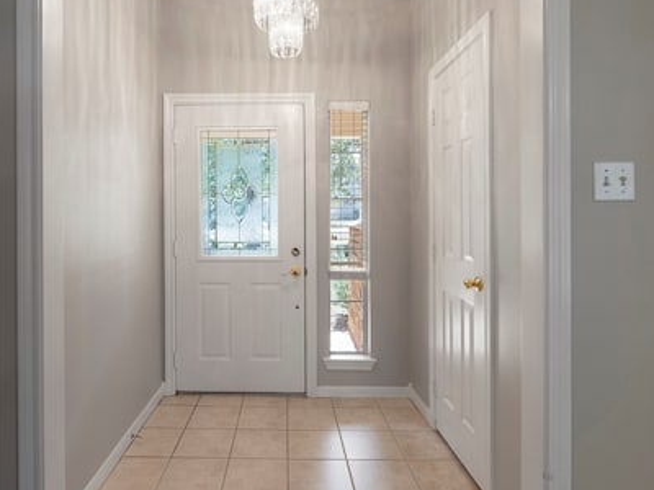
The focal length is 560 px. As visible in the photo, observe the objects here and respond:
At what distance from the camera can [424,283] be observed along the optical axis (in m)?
3.52

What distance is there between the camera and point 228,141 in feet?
12.3

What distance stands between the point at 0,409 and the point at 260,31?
9.61 feet

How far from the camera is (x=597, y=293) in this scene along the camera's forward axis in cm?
164

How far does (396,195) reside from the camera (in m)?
3.85

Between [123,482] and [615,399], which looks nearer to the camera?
[615,399]

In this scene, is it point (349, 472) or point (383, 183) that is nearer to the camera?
point (349, 472)

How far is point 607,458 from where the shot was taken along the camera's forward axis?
166 centimetres

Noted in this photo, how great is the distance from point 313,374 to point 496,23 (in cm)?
248

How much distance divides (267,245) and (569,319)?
2.46 m

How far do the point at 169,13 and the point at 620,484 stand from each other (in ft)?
11.6

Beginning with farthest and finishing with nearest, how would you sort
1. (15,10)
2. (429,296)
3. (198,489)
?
(429,296)
(198,489)
(15,10)

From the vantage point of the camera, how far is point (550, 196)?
1.61 meters

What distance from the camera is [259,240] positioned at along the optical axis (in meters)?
3.82

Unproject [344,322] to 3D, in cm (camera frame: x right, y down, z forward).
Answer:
(11, 53, 392)

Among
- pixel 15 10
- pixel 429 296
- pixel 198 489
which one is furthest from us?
pixel 429 296

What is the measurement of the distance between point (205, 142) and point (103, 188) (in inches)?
49.1

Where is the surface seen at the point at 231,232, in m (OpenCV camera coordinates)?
(-0.66, -0.09, 3.81)

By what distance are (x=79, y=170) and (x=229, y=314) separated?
5.90 feet

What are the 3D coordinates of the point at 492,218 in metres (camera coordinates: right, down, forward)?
(0.68, -0.11, 2.39)

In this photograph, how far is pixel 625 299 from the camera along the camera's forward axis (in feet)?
5.40

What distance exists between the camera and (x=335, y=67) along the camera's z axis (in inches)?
148

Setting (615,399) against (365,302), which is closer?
(615,399)
